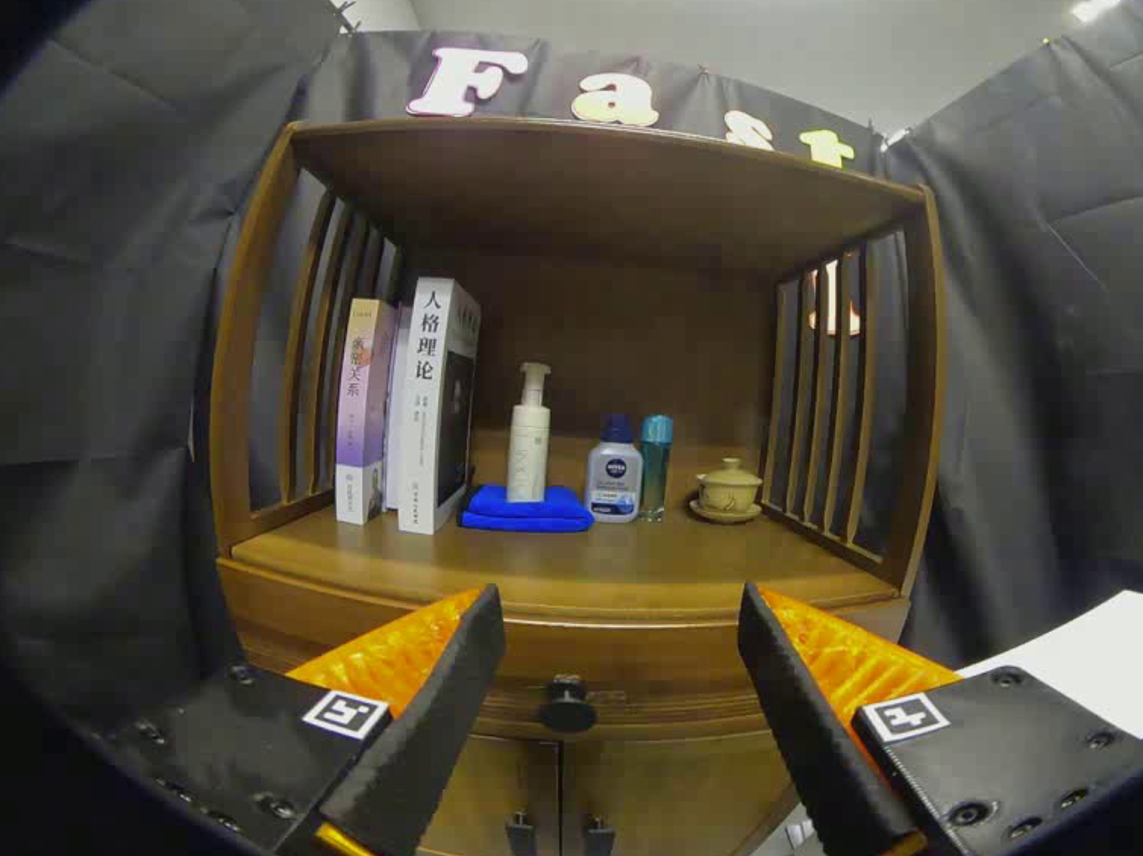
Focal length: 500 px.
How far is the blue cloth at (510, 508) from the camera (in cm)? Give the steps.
Real size ≈ 12.3 cm
Edge pixels: (466, 507), (589, 510)
Size in the image = √((589 − 466)² + (510 − 507)²) = 123 px
Depth = focal length × real size / size in the image = 500 × 12.3 / 123 = 50.0 cm
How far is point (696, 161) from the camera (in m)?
0.364
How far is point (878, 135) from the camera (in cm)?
163.2
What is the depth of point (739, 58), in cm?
136.4
